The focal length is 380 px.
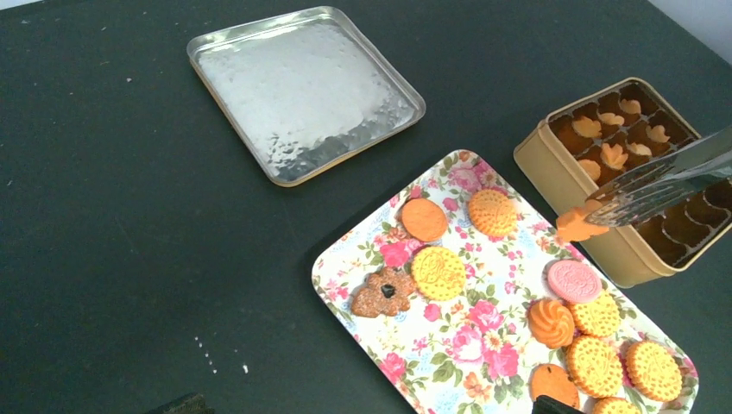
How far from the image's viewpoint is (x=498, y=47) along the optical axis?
19.07 inches

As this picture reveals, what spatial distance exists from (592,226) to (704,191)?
242 millimetres

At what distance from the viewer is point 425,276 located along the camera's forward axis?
314 millimetres

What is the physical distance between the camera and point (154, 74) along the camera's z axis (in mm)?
356

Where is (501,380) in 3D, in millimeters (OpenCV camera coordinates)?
(104, 136, 296)

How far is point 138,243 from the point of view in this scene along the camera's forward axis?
0.29 meters

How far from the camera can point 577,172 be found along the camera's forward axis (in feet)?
1.14

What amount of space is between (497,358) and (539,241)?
0.406 feet

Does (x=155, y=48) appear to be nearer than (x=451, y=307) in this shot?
No

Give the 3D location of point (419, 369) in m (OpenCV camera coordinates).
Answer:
(0.038, 0.123, 0.288)

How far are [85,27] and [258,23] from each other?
16.5 cm

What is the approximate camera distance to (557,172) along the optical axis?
1.196 feet

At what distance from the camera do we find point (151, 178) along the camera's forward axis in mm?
311

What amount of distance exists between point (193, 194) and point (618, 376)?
1.263ft

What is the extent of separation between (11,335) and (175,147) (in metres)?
0.17

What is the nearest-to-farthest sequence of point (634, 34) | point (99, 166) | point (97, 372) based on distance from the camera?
point (97, 372)
point (99, 166)
point (634, 34)

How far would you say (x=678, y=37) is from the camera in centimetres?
59.5

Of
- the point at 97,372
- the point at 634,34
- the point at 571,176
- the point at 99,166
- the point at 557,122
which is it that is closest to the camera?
the point at 97,372

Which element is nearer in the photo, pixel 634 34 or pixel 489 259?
pixel 489 259

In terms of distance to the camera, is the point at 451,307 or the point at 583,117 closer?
the point at 451,307

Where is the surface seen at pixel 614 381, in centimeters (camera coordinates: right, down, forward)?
(20.1, 14.2, 30.6)

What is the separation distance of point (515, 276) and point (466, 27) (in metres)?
0.34

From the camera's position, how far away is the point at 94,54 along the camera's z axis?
0.35 meters
